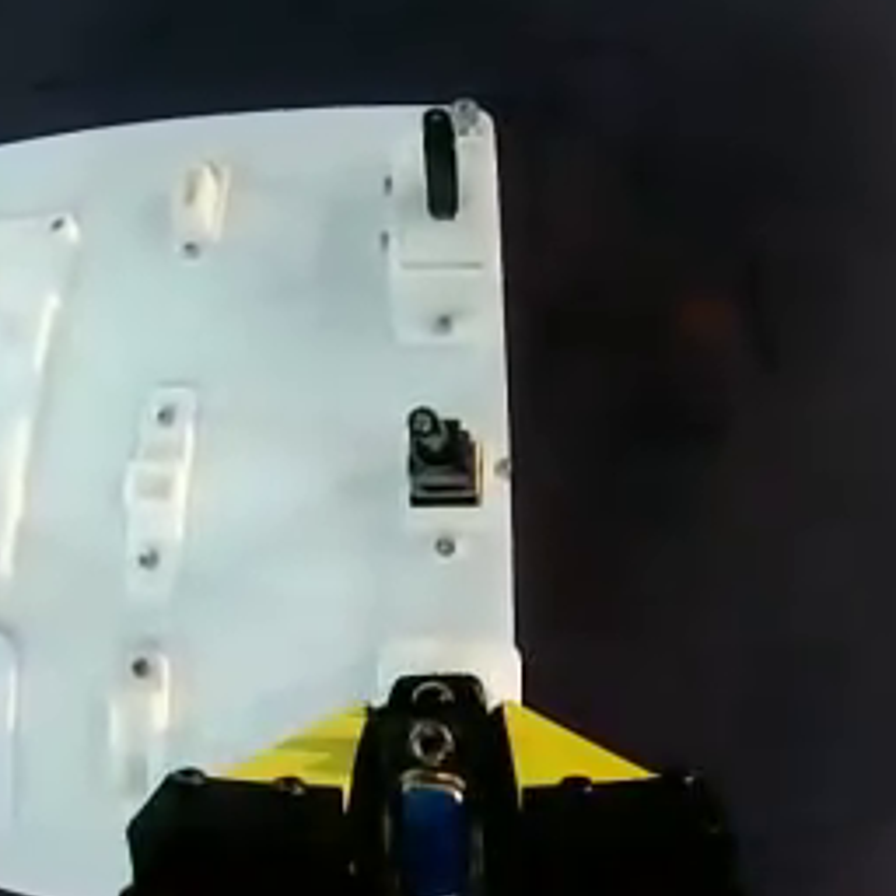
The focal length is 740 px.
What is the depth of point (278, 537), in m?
0.186
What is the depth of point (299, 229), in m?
0.218
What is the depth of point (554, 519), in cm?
19.4
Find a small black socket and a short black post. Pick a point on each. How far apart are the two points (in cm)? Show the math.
Small black socket: at (442, 460), depth: about 17.1 cm
Short black post: at (439, 162), depth: about 17.5 cm
Gap across the image: about 7.4 cm
Depth gap = 17.5 - 17.1 = 0.4 cm
Distance = sqrt(gap across the image^2 + depth gap^2) = sqrt(7.4^2 + 0.4^2) = 7.4 cm
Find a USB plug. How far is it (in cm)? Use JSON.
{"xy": [418, 838], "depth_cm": 8.5}
